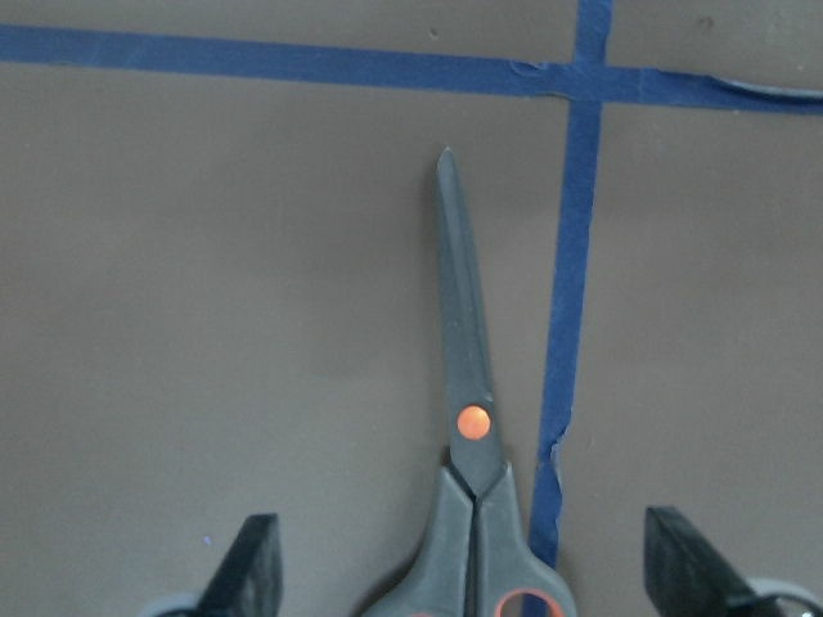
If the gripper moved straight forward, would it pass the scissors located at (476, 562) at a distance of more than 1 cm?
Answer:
yes
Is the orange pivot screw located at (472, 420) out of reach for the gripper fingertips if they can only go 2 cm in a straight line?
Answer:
yes
